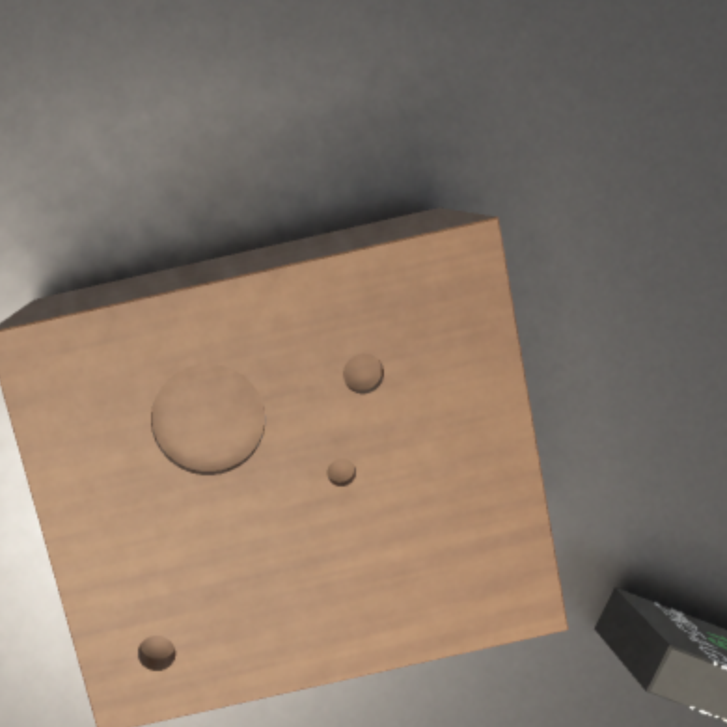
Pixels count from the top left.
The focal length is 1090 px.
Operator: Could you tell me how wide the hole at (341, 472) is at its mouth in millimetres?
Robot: 8 mm.
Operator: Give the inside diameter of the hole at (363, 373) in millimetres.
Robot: 11 mm.
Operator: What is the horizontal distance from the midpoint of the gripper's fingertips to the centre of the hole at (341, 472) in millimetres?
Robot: 34 mm.
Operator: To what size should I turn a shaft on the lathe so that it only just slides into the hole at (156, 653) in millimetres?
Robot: 10 mm.
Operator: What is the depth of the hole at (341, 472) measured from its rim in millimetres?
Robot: 4 mm.
